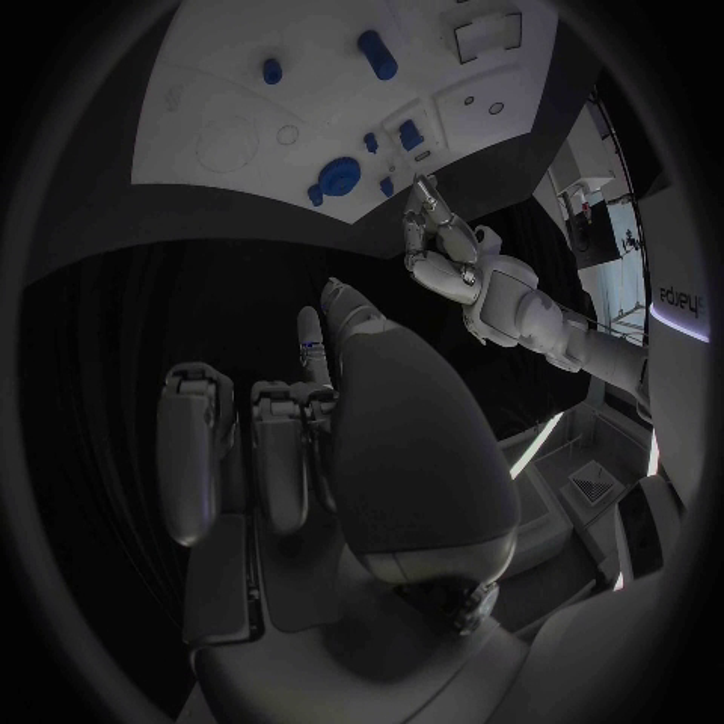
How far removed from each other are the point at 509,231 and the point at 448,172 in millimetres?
1172

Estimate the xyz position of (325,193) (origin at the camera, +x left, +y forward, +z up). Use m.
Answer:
(0.046, 0.253, 0.194)

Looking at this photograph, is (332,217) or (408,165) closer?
(408,165)

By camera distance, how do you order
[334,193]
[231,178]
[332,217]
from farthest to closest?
1. [332,217]
2. [334,193]
3. [231,178]

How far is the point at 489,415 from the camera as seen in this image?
3.459 feet

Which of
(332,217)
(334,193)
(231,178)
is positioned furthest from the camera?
(332,217)

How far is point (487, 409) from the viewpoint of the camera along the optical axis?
1.040 metres

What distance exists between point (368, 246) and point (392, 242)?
0.097 metres

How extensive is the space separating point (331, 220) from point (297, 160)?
0.621 feet

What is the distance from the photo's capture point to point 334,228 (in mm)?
419

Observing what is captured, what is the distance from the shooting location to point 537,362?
3.312ft

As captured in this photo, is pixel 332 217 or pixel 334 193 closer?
pixel 334 193

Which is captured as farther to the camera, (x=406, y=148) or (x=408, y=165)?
(x=408, y=165)

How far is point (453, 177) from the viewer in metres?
0.320

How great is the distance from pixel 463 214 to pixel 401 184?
0.356 m

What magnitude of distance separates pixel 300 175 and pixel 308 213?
0.102 m

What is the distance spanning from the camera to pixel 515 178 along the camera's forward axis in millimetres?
335

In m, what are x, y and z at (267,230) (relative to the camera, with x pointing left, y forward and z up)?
(0.160, 0.315, 0.190)

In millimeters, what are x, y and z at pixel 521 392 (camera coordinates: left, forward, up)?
(-1039, 1035, -158)

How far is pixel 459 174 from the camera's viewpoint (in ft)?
1.019

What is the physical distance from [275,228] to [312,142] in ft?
0.584

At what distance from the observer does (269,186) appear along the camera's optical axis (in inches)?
8.41

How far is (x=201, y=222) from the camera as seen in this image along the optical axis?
0.207 m
